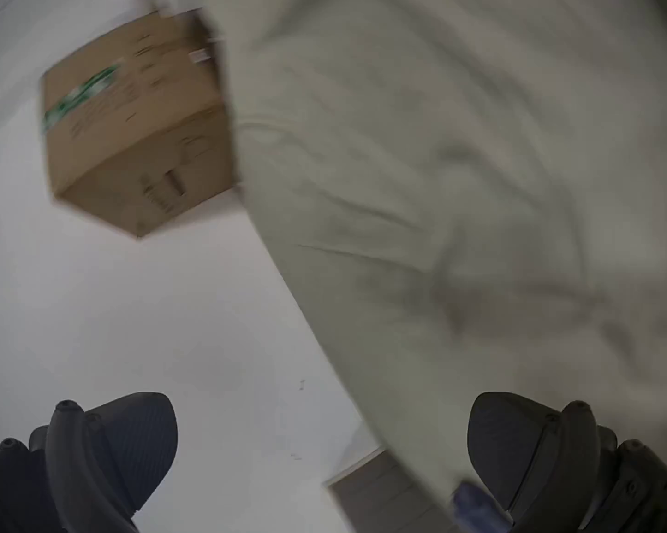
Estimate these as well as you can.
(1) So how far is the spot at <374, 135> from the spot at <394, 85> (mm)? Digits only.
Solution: 52
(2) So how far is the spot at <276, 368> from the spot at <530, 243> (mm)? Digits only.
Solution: 1125
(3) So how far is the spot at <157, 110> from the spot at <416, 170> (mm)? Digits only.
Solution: 612
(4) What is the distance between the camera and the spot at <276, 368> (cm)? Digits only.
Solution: 108.6
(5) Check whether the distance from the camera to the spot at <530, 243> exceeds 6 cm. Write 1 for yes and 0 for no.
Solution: 1
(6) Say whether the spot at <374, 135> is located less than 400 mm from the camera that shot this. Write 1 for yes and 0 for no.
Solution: 1
